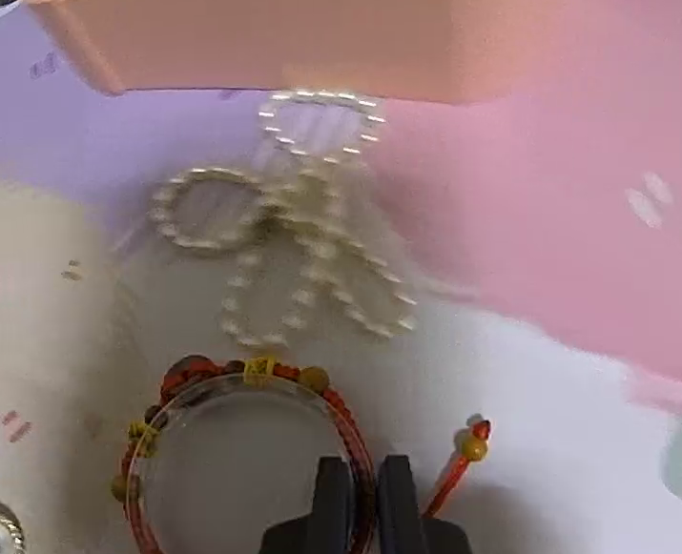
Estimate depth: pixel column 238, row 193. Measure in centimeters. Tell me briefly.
Pixel column 238, row 193 appears at a camera distance of 16.1 cm.
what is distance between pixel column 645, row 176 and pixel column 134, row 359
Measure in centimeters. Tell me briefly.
The distance of pixel column 645, row 176 from pixel column 134, row 359 is about 14.7 cm.
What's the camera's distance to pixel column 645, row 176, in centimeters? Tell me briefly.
In this image, the depth of pixel column 645, row 176 is roughly 14.3 cm.
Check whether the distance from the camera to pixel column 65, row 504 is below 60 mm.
Nope.
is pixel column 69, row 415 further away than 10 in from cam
Nope.
